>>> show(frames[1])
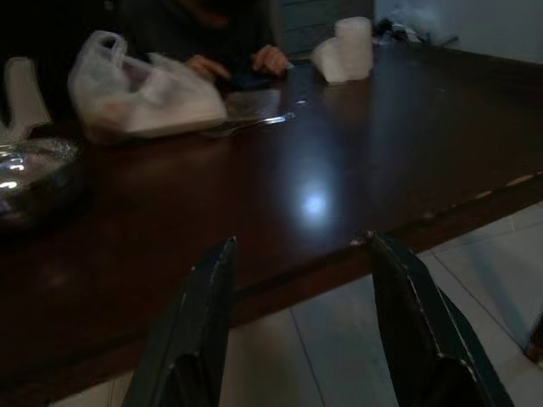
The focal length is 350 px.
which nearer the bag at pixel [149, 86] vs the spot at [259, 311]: the spot at [259, 311]
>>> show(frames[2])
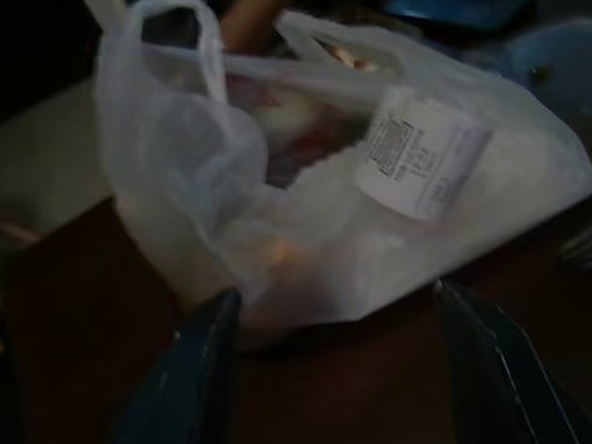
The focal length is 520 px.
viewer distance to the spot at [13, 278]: 17 inches
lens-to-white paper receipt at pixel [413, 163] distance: 10 inches
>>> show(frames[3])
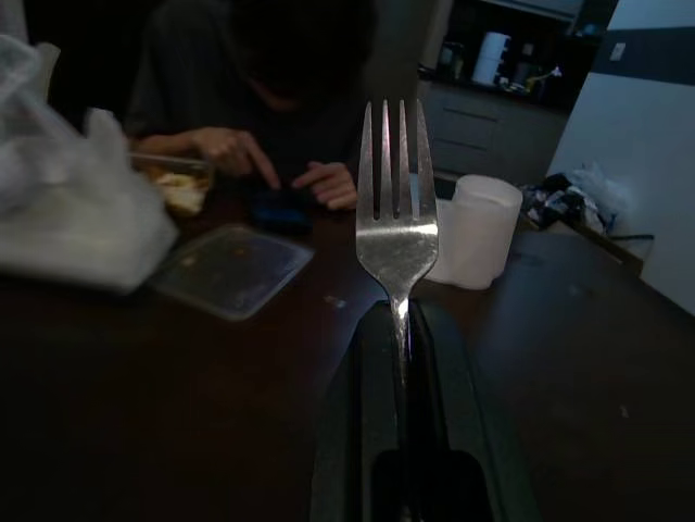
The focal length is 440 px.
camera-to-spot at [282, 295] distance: 16 inches
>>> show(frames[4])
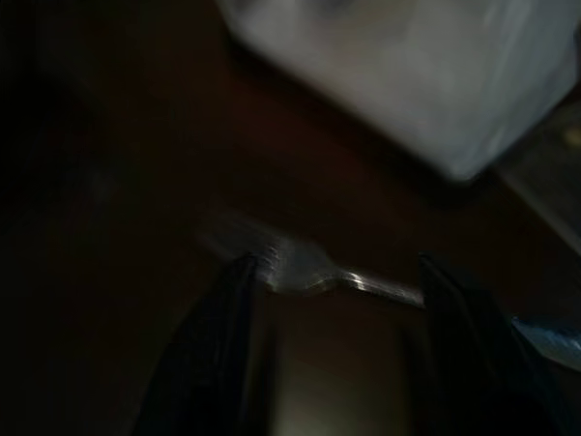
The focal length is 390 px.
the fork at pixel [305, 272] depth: 6 inches
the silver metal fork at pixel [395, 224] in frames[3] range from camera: 5 inches
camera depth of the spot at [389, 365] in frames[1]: 4 inches
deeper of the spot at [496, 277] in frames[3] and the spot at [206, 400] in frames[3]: the spot at [496, 277] in frames[3]
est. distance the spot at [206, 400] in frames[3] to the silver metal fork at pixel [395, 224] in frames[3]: 9 inches
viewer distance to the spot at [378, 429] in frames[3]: 3 inches
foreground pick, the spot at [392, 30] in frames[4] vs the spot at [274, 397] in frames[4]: the spot at [274, 397] in frames[4]
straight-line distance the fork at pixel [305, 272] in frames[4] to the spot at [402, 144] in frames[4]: 3 inches
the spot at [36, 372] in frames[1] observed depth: 10 inches
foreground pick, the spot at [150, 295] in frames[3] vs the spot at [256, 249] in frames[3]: the spot at [150, 295] in frames[3]
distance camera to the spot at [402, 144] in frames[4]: 7 inches
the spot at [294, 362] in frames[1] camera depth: 36 inches
